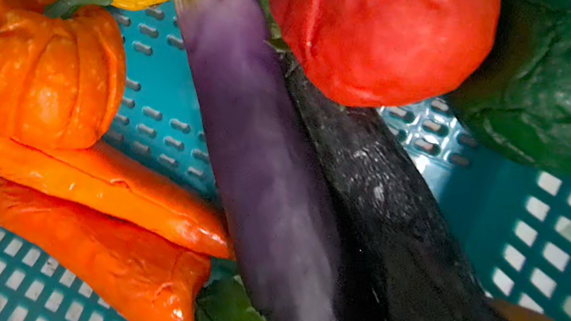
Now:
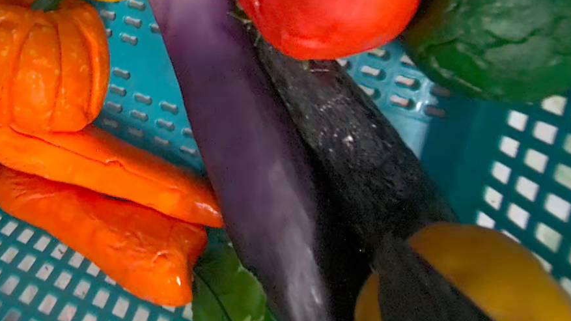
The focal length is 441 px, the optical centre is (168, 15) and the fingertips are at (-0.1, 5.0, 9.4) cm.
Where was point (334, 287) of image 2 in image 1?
out of view
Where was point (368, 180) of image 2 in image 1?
[397, 235]
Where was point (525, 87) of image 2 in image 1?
out of view
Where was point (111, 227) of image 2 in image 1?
[112, 252]
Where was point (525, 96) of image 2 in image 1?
out of view
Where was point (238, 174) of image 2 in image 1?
[259, 213]
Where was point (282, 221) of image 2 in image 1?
[303, 268]
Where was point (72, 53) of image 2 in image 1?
[91, 69]
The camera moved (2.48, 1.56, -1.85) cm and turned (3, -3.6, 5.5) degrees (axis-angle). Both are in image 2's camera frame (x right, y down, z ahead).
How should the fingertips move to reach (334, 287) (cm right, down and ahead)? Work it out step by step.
In image 1: out of view, so can't triangulate
Depth by eye ≈ 17.2 cm
Right of the camera ≈ 6.5 cm
Down from the camera ≈ 9.9 cm
Offset = (right, down, depth) - fingertips = (6.5, 9.9, 17.2) - (-0.1, 5.0, 9.4) = (6.6, 4.9, 7.8) cm
Would the fingertips close on that exact spot? no
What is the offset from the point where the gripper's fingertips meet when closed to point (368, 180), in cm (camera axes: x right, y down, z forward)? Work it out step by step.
In image 1: (397, 235)
Lens distortion: small
Corrected for the turn = (397, 235) rotated by (-3, 3.6, -5.5) degrees = (463, 248)
Disparity in x = 463 - 368 = 95 px
Pixels from centre = 463 - 168 = 295 px
Depth = (focal length · move right - pixels from centre · move ahead) / disparity = (441 · 2.48 - 295 · (-1.85)) / 95 = (1093.68 - (-545.75)) / 95 = 1639.43 / 95 = 17.3 cm
Right of the camera ≈ 7.9 cm
Down from the camera ≈ 6.0 cm
Offset = (right, down, depth) - fingertips = (7.9, 6.0, 17.3) - (-0.1, 5.0, 9.4) = (8.0, 1.0, 7.9) cm
Would the fingertips close on that exact spot? no
